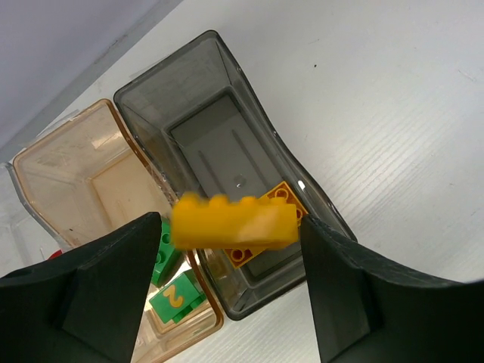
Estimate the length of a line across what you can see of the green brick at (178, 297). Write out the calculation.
True size ≈ 2.3 cm
Edge pixels: (168, 285), (190, 312)
Apparent size = √((190 - 168)² + (312 - 285)²) = 35 px
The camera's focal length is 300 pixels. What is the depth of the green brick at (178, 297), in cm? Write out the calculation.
Depth = focal length × true size / apparent size = 300 × 2.3 / 35 = 19.7 cm
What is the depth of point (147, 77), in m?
0.188
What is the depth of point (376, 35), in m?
0.229
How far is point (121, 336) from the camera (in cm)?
10.2
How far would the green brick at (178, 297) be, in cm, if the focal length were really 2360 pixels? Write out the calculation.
Depth = focal length × true size / apparent size = 2360 × 2.3 / 35 = 155.1 cm
